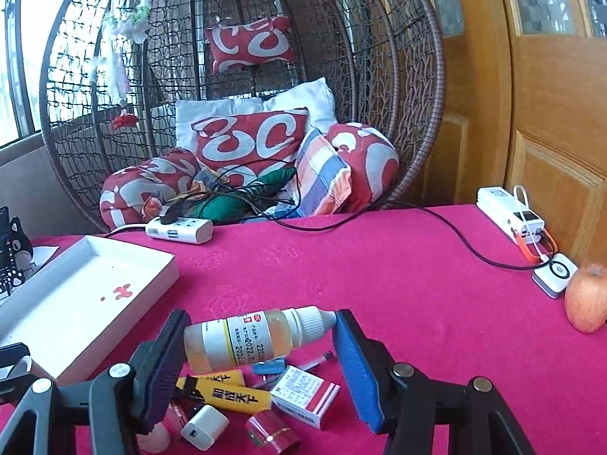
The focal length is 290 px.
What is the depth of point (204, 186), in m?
0.795
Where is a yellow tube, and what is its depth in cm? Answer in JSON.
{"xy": [227, 392], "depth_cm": 22.6}
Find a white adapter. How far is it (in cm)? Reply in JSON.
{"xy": [204, 427], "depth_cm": 19.1}
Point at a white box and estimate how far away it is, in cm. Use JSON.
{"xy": [303, 394], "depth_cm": 20.7}
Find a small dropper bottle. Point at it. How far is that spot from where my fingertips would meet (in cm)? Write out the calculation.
Where the fingertips would meet: pixel (263, 318), depth ≈ 12.9 cm
Small dropper bottle: pixel (236, 343), depth ≈ 10.2 cm
Ahead = object depth − fingertip depth = 10.2 − 12.9 = -2.7 cm
Right of the fingertips ≈ -1.0 cm
Down from the fingertips ≈ 0.3 cm
Straight-line distance = √(ahead² + right² + down²) = √((-2.7)² + (-1.0)² + 0.3²) = 2.9 cm
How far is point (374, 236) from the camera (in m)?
0.439
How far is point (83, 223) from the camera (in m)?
0.870
